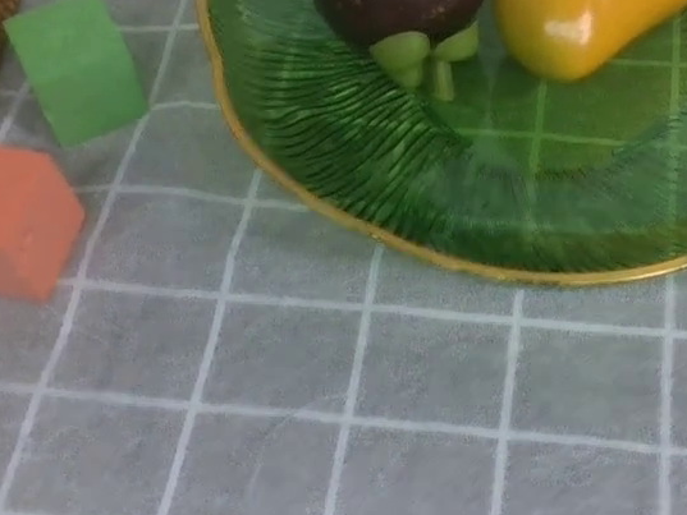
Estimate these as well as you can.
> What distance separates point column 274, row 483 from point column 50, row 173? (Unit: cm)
12 centimetres.
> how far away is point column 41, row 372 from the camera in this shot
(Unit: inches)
15 inches.
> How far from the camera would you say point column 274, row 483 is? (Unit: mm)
348 millimetres.
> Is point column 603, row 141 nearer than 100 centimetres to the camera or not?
Yes.
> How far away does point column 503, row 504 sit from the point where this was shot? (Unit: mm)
337 millimetres.
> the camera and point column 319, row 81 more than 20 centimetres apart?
Yes.
